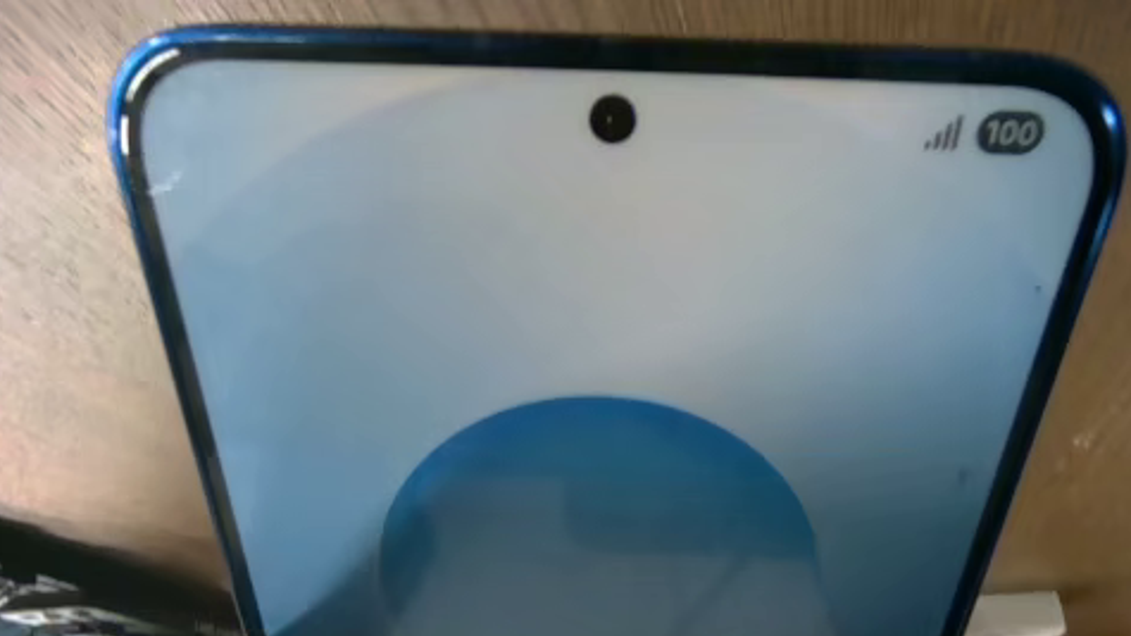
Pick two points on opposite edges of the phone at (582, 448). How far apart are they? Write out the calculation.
Actual size ~ 7.7 cm
Edge pixels: (192, 438), (1022, 461)
Size in pixels = sqrt((1022 - 192)**2 + (461 - 438)**2) = 830 px
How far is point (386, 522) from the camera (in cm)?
7.5
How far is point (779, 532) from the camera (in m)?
0.07
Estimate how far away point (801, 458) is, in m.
0.07
